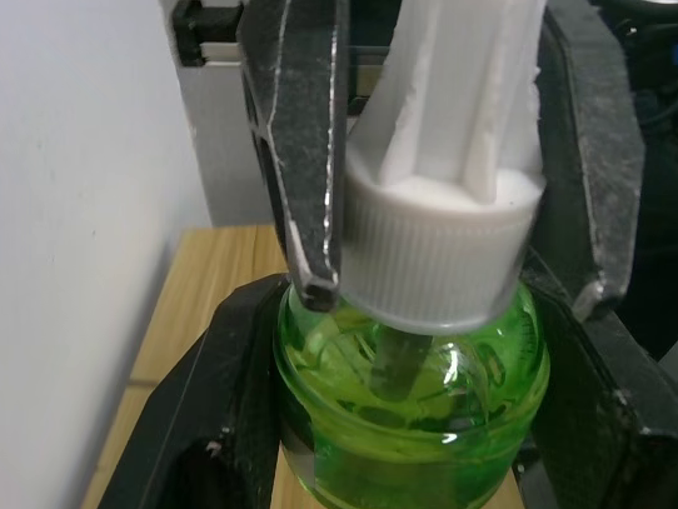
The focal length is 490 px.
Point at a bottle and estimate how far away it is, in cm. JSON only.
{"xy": [413, 385], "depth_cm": 6.4}
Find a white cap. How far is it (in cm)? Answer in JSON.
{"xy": [444, 179], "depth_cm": 5.4}
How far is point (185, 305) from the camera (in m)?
0.47
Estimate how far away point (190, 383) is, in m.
0.06
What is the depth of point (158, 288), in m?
0.48
